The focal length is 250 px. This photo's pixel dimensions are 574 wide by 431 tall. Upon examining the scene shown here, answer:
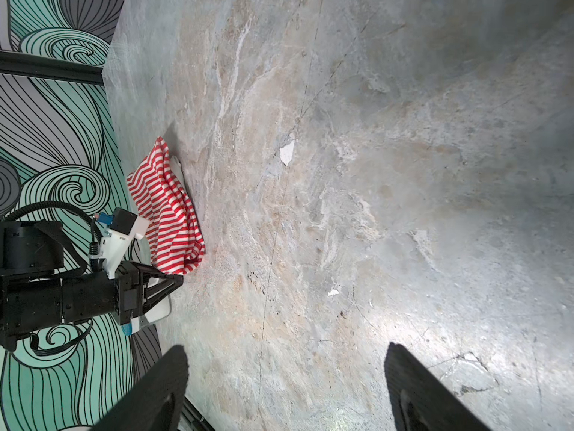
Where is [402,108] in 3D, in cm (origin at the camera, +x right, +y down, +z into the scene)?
(6.5, -5.6, 14.2)

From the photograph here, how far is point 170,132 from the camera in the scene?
37.0 cm

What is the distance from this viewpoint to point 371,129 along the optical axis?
0.515ft

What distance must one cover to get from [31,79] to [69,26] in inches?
6.63

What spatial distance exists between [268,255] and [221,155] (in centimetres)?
11.9

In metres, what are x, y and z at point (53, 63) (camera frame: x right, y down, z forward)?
(-0.518, -0.315, 0.555)

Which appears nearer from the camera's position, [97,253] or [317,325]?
[317,325]

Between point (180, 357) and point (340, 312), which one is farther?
point (340, 312)

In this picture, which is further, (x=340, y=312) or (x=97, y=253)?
(x=97, y=253)

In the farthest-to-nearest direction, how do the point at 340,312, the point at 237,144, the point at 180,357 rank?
the point at 237,144 > the point at 340,312 > the point at 180,357

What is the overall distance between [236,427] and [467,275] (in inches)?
15.94

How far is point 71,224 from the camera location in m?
0.575

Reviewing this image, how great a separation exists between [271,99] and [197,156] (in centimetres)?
15.2

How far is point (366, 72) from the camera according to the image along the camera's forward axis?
0.153 meters

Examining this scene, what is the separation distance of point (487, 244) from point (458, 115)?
0.061 meters

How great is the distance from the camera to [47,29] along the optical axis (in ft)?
1.558

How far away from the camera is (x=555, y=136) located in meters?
0.104

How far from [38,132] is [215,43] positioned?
55.8 cm

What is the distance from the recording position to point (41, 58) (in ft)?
1.775

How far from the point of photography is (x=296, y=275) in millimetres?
229

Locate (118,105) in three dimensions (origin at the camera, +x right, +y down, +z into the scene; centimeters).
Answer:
(-36.1, -22.1, 53.7)

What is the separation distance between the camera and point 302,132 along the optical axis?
0.196 meters

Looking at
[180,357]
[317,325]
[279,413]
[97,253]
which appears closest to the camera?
[180,357]
